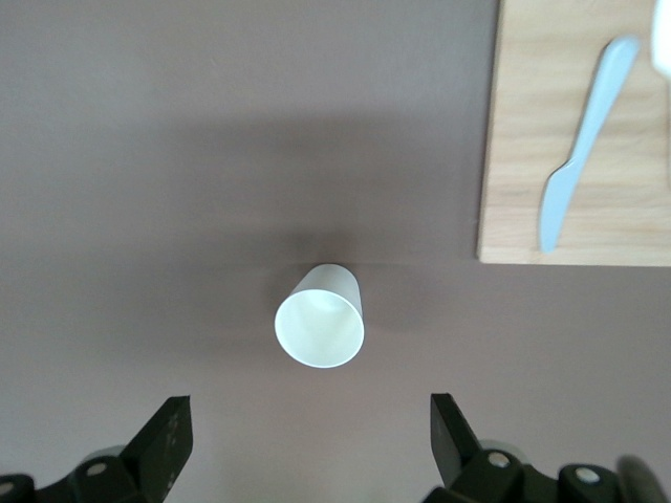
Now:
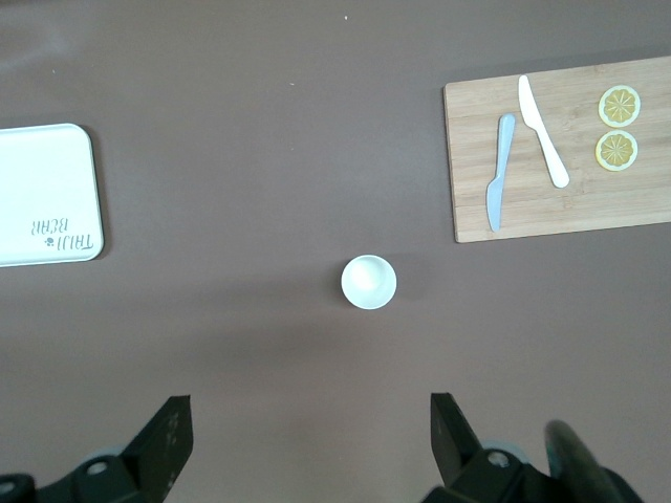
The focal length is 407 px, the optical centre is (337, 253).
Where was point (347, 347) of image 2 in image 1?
[295, 380]
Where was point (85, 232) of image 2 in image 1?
out of view
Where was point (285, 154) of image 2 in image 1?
[200, 82]
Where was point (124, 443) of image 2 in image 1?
[16, 447]
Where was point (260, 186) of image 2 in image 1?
[161, 134]
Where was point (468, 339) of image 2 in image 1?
[469, 391]
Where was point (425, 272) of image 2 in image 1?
[419, 297]
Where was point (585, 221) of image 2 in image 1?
out of view
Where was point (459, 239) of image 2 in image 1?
[483, 258]
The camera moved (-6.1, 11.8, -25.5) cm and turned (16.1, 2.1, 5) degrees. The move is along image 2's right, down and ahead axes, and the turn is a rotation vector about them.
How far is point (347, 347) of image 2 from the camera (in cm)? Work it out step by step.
Match in image 1: (295, 380)
Lens distortion: small
Corrected for the turn = (295, 380) rotated by (-16.1, -2.1, -5) degrees = (291, 527)
Disparity in y = 527 − 347 = 180 px
Pixels from centre = 527 − 253 = 274 px
Depth = (focal length × move down − pixels from centre × move ahead) ÷ disparity = (407 × 11.8 − 274 × (-25.5)) ÷ 180 = (4802.6 − (-6987)) ÷ 180 = 11789.6 ÷ 180 = 65.5 cm
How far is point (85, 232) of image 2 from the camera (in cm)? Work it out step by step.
Match in image 1: out of view, so can't triangulate
Depth ≈ 65.7 cm
